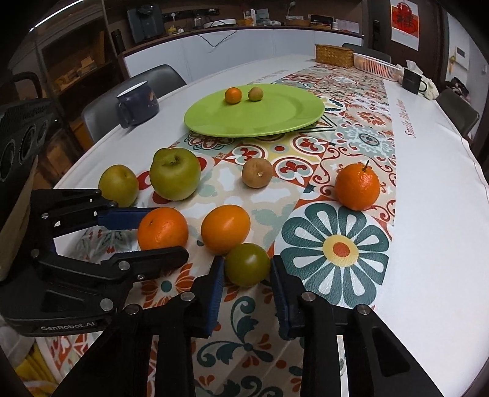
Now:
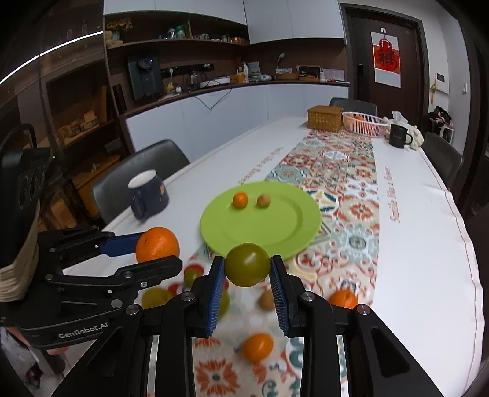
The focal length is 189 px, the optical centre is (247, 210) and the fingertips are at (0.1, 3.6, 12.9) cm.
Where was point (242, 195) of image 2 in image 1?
[234, 89]
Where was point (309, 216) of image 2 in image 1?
[310, 107]
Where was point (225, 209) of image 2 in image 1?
[216, 103]
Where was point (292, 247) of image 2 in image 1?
[289, 125]
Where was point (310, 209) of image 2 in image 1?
[311, 103]
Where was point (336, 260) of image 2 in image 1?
[345, 149]
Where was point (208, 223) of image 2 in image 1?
[195, 113]
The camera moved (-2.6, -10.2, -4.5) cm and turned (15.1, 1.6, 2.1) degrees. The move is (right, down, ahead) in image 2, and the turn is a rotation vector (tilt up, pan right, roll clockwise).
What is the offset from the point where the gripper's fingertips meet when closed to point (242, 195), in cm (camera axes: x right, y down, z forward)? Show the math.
Same point in image 1: (234, 89)
Lens distortion: too large to triangulate
Depth by eye ~ 37.2 cm
Right of the camera = (x - centre x) * depth / focal length = (242 - 247) * 37.2 / 189 = -1.0 cm
Down from the camera = (y - centre y) * depth / focal length = (195 - 210) * 37.2 / 189 = -3.0 cm
Offset = (right, down, depth) - fingertips = (-1.0, -3.0, 37.2) - (0.1, 3.6, 12.9) = (-1.1, -6.6, 24.3) cm
Between the fingers? no
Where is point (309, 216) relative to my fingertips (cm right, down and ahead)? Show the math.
Same point in image 1: (310, 107)
Lens distortion: too large to triangulate
Depth by eye ~ 32.4 cm
Right of the camera ~ 11.1 cm
Down from the camera ~ 1.0 cm
Offset = (right, down, depth) - fingertips = (11.1, 1.0, 32.4) - (0.1, 3.6, 12.9) = (11.0, -2.6, 19.5) cm
Between the fingers? no
